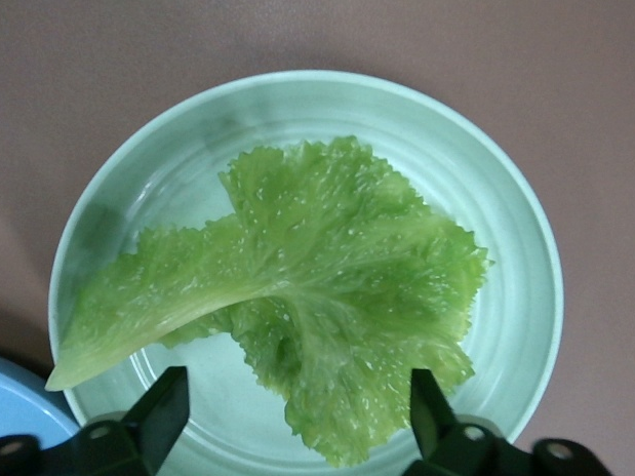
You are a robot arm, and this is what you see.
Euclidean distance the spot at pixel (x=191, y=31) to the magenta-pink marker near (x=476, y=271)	Can't see any magenta-pink marker
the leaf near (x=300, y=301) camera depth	15.7 centimetres
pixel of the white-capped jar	White-capped jar not found
